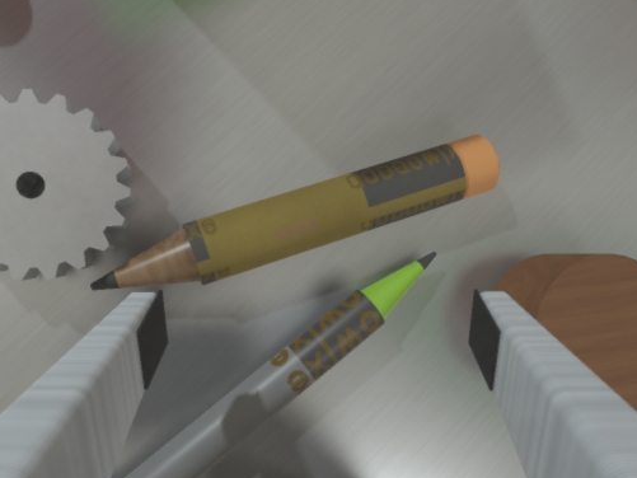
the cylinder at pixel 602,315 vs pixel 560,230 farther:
Pixel 560,230
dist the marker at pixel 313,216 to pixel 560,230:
92 millimeters
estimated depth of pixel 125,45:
172 millimeters
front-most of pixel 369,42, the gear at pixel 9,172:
The gear at pixel 9,172
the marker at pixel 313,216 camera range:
165 millimeters
